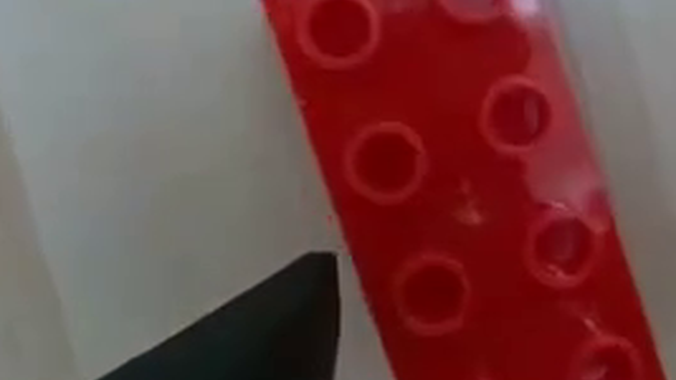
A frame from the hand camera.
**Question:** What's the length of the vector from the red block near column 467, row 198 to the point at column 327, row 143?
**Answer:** 1.6 centimetres.

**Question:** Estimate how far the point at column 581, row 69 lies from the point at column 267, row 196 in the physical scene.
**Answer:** 4.8 centimetres.

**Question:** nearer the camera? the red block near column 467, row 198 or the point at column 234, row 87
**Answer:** The red block near column 467, row 198.

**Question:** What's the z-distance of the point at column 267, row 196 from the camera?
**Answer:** 11.8 centimetres.

